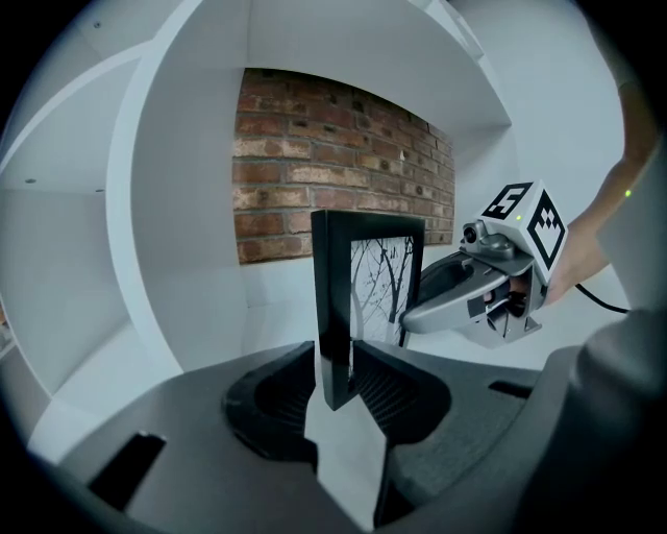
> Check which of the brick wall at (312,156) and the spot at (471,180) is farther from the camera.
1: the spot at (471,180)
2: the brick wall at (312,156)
1
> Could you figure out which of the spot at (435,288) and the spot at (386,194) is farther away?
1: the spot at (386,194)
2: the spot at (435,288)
1
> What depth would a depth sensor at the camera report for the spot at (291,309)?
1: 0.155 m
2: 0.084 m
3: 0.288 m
3
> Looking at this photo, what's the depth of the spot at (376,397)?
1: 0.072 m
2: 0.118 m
1
